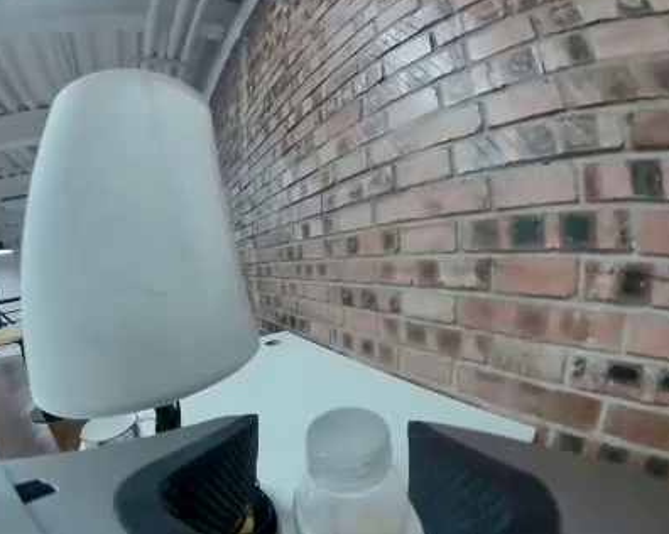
[INFO] closer one (the surface at x=507, y=193, the surface at x=418, y=335): the surface at x=507, y=193
[INFO] closer one (the surface at x=441, y=392, the surface at x=313, y=134): the surface at x=441, y=392
[INFO] closer one (the surface at x=500, y=205, the surface at x=193, y=274): the surface at x=193, y=274
[INFO] 3D distance between the surface at x=441, y=392 and the surface at x=418, y=335: 5 inches
[INFO] the surface at x=411, y=228 depth from viewpoint: 18 inches
[INFO] distance the surface at x=193, y=274 to the surface at x=500, y=205: 15 inches
